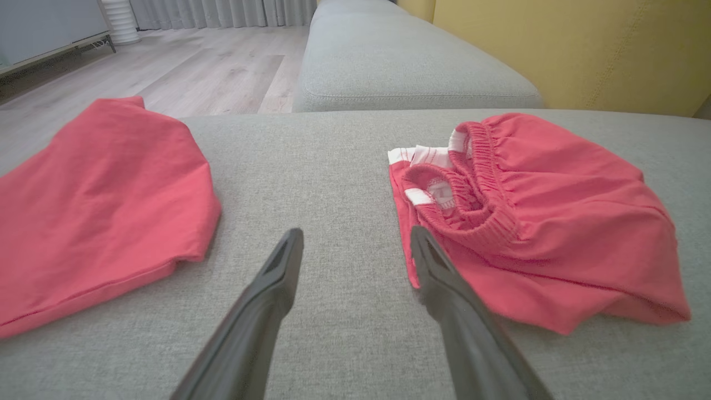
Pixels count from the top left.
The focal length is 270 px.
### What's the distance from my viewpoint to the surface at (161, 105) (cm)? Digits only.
133.8

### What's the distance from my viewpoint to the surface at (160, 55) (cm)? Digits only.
211.5

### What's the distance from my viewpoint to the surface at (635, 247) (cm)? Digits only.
13.7

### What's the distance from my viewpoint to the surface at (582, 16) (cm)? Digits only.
52.6

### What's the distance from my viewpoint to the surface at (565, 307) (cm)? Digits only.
13.7

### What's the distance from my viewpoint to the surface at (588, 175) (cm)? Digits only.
17.0

